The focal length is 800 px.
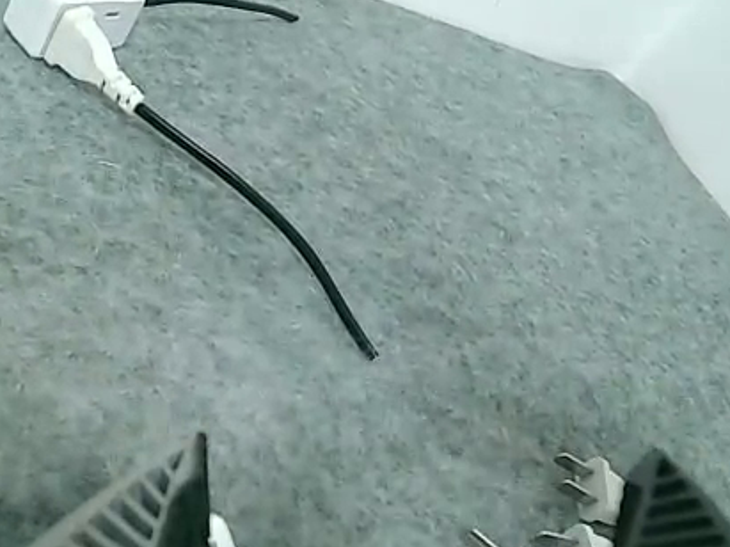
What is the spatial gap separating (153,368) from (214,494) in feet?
0.139

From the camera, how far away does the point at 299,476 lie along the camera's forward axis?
0.236 meters

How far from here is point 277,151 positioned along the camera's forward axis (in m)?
0.352

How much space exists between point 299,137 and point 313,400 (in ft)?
0.498

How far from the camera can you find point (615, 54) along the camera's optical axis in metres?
0.739

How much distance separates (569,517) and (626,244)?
258mm

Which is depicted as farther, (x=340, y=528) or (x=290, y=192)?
(x=290, y=192)

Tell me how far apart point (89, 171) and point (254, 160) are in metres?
0.082

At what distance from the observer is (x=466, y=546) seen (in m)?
0.258

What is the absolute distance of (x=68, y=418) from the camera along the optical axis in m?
0.203

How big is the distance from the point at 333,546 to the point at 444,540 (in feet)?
0.147

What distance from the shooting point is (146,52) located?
1.129ft

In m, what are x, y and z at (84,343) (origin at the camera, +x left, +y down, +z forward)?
(0.080, 0.020, 0.222)

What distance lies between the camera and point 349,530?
0.234 meters

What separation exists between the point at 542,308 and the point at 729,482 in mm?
118

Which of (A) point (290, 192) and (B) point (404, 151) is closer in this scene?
(A) point (290, 192)

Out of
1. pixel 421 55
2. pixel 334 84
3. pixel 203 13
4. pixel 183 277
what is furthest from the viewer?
pixel 421 55

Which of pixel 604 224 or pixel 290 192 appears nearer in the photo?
pixel 290 192

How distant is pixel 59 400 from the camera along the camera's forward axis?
0.205m

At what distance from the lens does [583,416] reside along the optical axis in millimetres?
353

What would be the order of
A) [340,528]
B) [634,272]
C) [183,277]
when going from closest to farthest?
[340,528], [183,277], [634,272]

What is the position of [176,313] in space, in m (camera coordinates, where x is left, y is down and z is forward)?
(0.060, 0.013, 0.251)

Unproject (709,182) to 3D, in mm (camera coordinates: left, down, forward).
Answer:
(-287, -76, 710)
